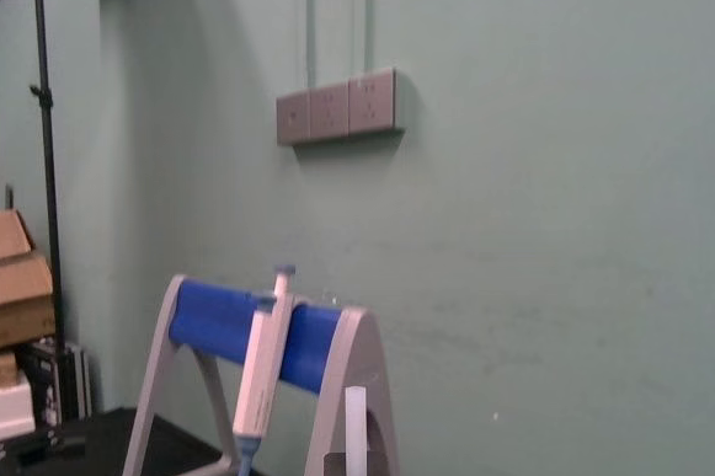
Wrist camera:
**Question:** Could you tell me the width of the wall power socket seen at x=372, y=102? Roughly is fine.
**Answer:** 9 cm

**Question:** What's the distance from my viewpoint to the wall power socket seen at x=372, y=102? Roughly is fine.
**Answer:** 76 cm

